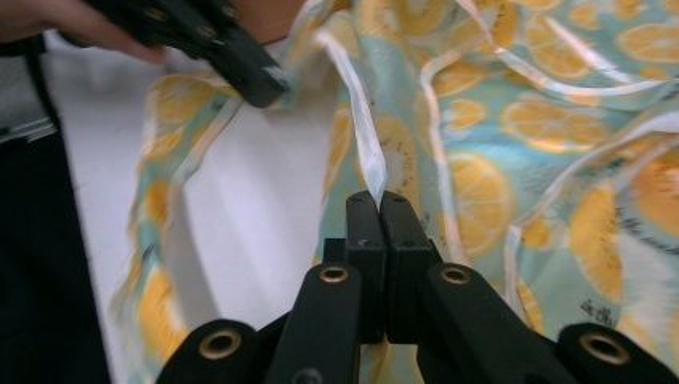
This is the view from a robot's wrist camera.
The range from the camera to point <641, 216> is 16.5 centimeters.
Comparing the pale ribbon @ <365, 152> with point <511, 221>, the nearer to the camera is the pale ribbon @ <365, 152>.
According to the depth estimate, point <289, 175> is 20.1 centimeters from the camera.
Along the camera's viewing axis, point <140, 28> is 16.5 centimeters out.
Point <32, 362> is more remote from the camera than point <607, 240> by 6.2 centimeters.
